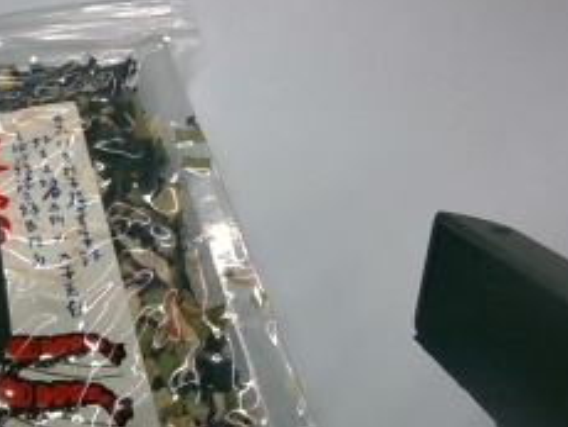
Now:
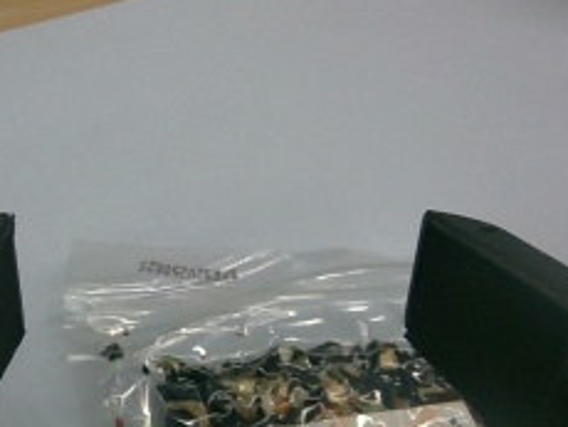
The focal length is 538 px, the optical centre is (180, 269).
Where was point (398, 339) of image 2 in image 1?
[24, 62]
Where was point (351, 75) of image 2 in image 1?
out of view
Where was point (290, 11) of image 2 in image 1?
out of view
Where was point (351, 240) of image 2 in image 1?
[23, 6]
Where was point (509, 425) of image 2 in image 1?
on the gripper
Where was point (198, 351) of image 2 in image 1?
out of view
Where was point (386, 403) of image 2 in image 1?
out of view
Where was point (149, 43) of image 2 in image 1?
out of view
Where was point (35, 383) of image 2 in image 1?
out of view
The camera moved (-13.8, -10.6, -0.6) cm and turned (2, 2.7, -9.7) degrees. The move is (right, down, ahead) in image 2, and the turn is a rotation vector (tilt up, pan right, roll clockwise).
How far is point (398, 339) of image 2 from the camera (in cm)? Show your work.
In image 1: (24, 62)
Lens distortion: small
Corrected for the turn = (24, 62) rotated by (-2, -2.7, 9.7) degrees = (34, 55)
Shift in x = 34 - 398 = -364 px
Pixels from centre = 34 - 180 = -146 px
Depth = (focal length * move right - pixels from centre * move ahead) / shift = (538 * (-13.8) - (-146) * (-0.6)) / (-364) = (-7424.4 - 87.6) / (-364) = -7512 / (-364) = 20.6 cm
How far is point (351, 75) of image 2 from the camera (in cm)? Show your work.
In image 1: out of view, so can't triangulate
Estimated depth ~ 30.9 cm
